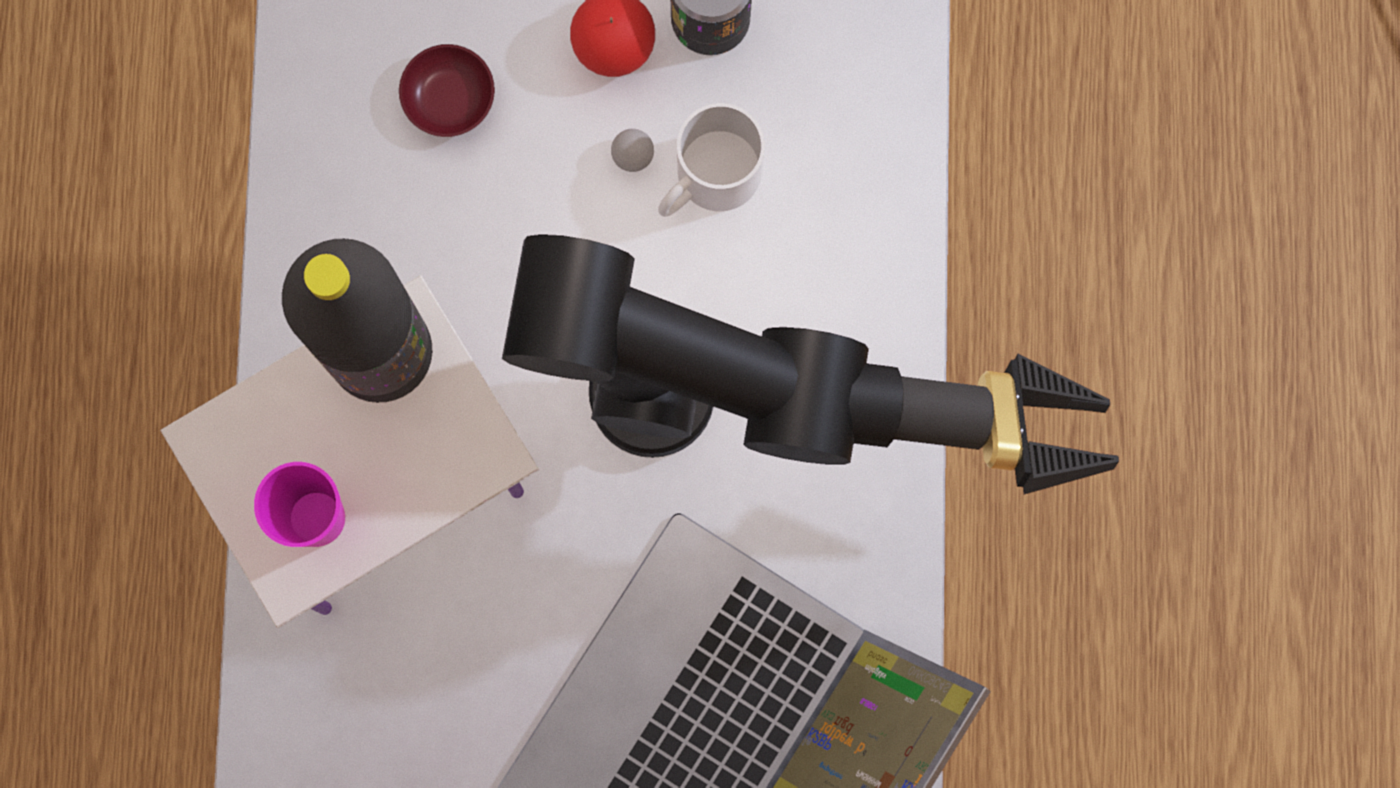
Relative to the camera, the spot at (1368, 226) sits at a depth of 11 feet.
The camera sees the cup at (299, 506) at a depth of 7 feet.
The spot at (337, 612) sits 7 feet from the camera.
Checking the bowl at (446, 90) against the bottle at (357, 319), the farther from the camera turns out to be the bowl.
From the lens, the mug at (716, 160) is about 7 feet away.
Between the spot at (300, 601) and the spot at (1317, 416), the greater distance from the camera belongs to the spot at (1317, 416).
